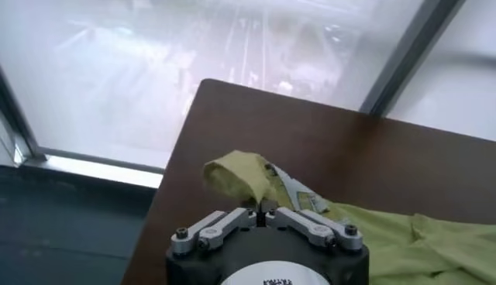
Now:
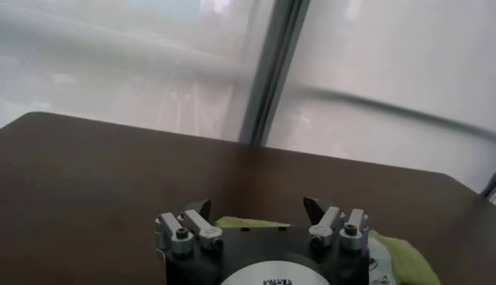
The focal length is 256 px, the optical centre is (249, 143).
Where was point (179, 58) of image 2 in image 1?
[322, 23]
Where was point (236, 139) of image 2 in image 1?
[358, 108]
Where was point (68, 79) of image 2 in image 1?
[216, 43]
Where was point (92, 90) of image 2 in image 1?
[235, 54]
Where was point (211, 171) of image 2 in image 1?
[365, 153]
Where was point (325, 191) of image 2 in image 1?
[478, 184]
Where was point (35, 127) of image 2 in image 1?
[211, 98]
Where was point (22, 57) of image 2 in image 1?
[183, 24]
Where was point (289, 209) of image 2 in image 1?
[445, 201]
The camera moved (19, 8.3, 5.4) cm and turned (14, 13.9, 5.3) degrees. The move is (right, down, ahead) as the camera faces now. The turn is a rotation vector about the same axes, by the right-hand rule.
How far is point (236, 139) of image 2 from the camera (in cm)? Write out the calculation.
Same point in image 1: (358, 108)
Lens distortion: small
Without the rotation = (358, 108) rotated by (-14, -13.9, -5.3) degrees = (289, 165)
Shift in x = 289 − 236 = 53 px
Pixels from centre = 289 − 249 = 40 px
Depth = (focal length × move right − pixels from centre × move ahead) / shift = (256 × 19 − 40 × 5.4) / 53 = (4864 − 216) / 53 = 4648 / 53 = 87.7 cm
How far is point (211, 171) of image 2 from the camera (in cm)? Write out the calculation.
Same point in image 1: (365, 153)
Lens distortion: small
Without the rotation = (365, 153) rotated by (-14, -13.9, -5.3) degrees = (302, 207)
Shift in x = 302 − 211 = 91 px
Pixels from centre = 302 − 249 = 53 px
Depth = (focal length × move right − pixels from centre × move ahead) / shift = (256 × 19 − 53 × 5.4) / 91 = (4864 − 286.2) / 91 = 4577.8 / 91 = 50.3 cm
